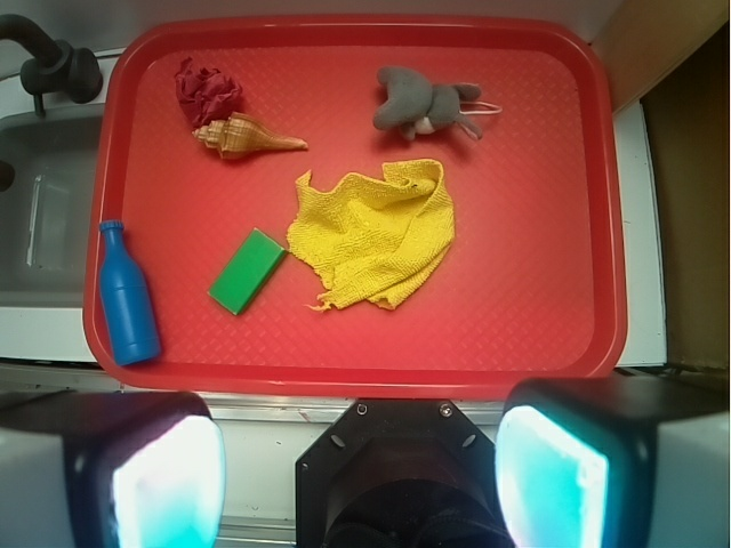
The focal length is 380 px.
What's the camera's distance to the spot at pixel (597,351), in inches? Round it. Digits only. 11
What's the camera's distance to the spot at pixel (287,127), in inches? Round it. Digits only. 12
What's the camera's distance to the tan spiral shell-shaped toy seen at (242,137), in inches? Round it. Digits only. 11
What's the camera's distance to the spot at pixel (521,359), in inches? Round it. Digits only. 11
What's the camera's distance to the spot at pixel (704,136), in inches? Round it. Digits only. 10
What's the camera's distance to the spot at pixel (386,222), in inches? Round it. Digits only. 11
